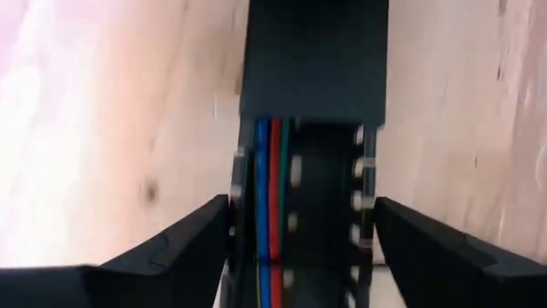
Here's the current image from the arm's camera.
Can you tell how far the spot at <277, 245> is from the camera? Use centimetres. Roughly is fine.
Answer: I'd say 11 cm.
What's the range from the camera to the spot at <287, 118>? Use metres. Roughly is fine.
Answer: About 0.10 m.
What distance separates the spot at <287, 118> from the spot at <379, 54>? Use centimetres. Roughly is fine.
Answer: About 4 cm.
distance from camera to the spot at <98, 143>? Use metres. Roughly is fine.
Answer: 0.15 m from the camera.
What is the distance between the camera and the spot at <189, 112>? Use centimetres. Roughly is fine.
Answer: Estimated at 15 cm.
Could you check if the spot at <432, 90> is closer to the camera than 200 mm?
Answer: Yes.
